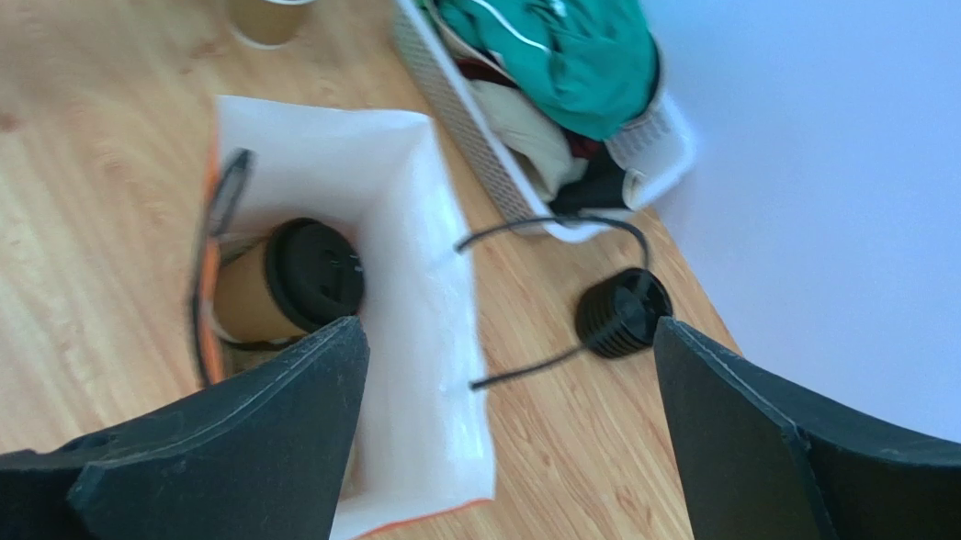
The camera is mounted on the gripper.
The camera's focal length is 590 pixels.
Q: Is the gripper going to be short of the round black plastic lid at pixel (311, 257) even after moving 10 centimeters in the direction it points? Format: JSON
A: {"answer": true}
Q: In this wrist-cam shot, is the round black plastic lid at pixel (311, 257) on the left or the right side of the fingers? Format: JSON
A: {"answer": "left"}
